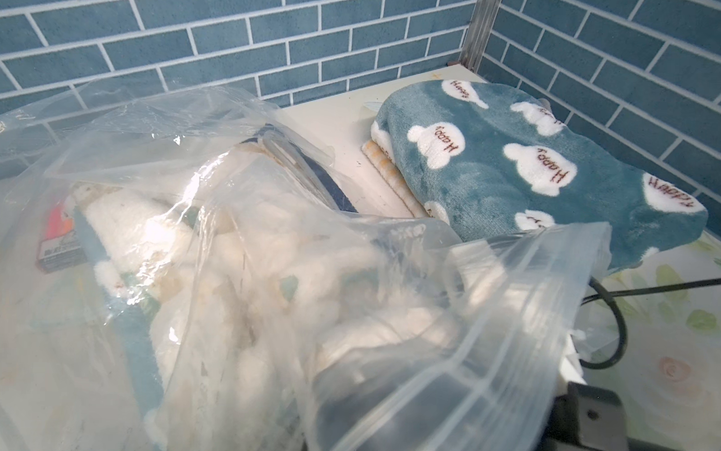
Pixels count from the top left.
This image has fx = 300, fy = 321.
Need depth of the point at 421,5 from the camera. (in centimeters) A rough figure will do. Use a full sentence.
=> From the viewpoint of this photo, the point at 421,5 is 62 cm away.
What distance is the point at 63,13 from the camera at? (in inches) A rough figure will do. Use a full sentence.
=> The estimated depth of the point at 63,13 from the camera is 14 in.
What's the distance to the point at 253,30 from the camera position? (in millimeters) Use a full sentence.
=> The distance from the camera to the point at 253,30 is 496 mm.
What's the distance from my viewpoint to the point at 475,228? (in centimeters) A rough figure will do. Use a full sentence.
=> The point at 475,228 sits 33 cm from the camera.
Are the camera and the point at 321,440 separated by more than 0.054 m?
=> Yes
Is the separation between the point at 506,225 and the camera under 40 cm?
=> Yes
